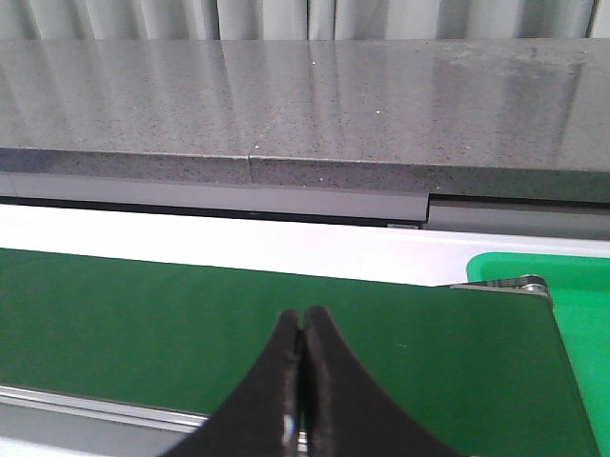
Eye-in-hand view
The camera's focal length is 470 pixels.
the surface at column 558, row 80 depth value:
78.3 cm
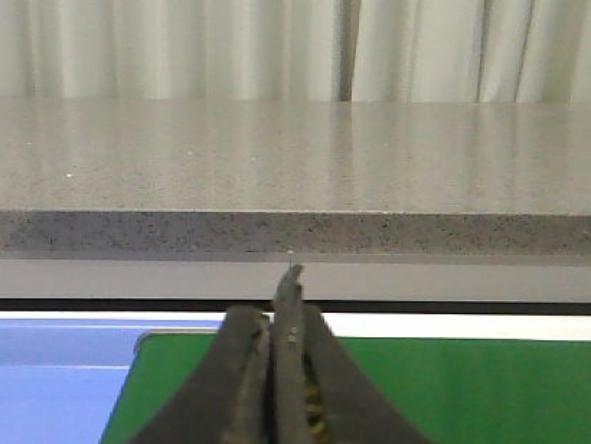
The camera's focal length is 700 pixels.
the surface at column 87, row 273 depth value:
63.3 cm
